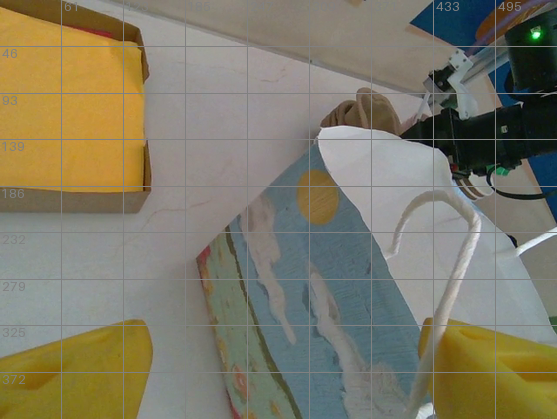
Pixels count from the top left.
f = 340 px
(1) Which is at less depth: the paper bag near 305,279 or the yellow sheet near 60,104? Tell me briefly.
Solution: The paper bag sits closer.
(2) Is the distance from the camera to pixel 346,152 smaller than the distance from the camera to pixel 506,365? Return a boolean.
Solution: False
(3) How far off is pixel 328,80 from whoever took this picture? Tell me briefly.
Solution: 660 mm from the camera.
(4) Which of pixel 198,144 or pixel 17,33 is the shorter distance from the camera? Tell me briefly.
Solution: Looks like pixel 17,33.
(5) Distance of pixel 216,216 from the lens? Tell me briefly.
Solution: Roughly 422 mm from the viewpoint.
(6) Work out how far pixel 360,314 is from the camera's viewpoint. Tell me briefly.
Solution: 182 mm or so.
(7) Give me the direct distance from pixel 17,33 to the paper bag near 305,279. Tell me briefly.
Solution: Just about 376 mm.
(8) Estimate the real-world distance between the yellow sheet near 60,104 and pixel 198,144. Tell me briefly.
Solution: I get 157 mm.
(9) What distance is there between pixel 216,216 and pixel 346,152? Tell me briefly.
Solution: That's roughly 258 mm.
